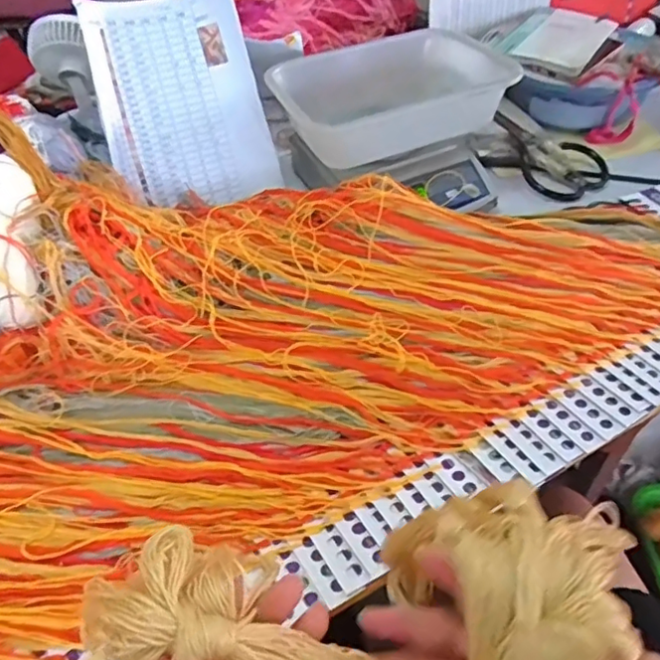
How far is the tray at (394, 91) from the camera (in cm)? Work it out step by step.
Edges: (290, 122), (520, 65)
Real size ≈ 30.0 cm
Size in pixels = √((520 - 290)² + (122 - 65)²) = 237 px
Focal length ≈ 580 px
Distance from the camera = focal length × real size / size in pixels = 580 × 30.0 / 237 = 73.4 cm
